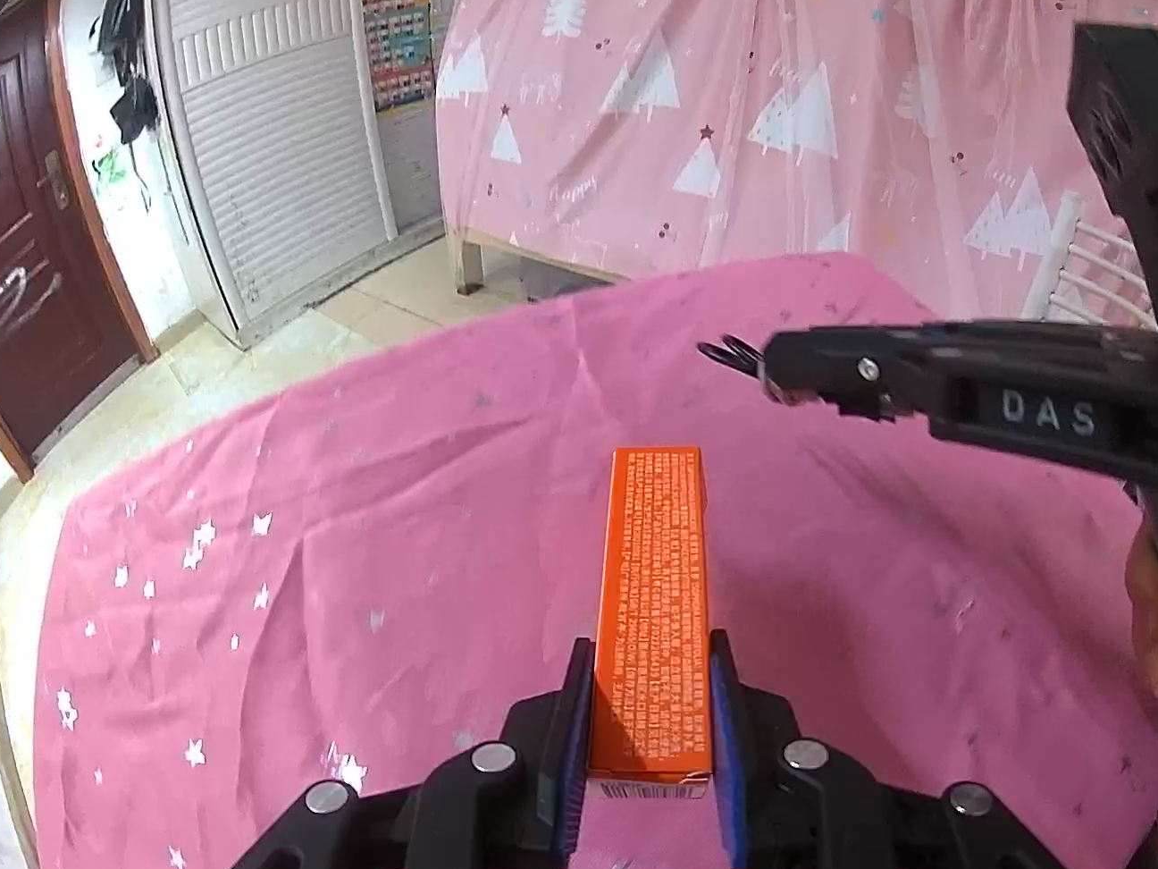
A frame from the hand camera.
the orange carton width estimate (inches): 0.9
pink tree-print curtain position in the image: (735, 88)
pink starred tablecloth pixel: (333, 535)
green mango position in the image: no green mango visible
